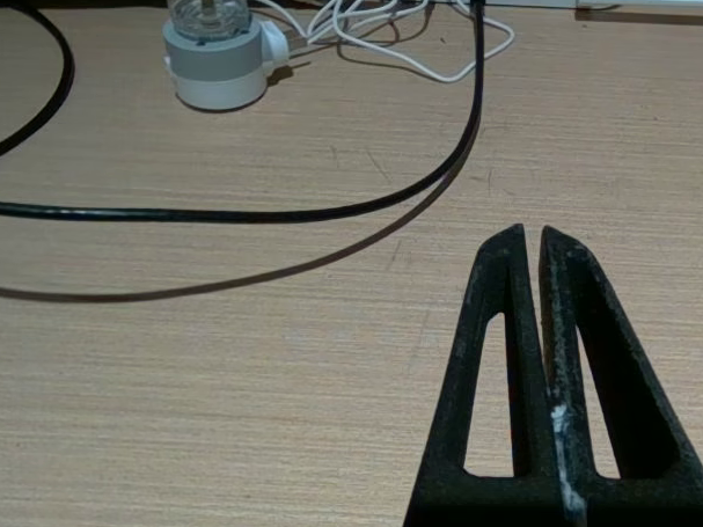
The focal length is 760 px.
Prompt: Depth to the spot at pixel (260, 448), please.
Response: 320 mm

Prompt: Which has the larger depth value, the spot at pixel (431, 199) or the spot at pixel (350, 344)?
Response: the spot at pixel (431, 199)

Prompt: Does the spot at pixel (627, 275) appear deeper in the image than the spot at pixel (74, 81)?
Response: no

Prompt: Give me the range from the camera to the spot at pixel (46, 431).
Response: 337 mm

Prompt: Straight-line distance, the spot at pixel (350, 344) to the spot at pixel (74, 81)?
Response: 295 mm

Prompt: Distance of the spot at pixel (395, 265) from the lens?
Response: 385 mm

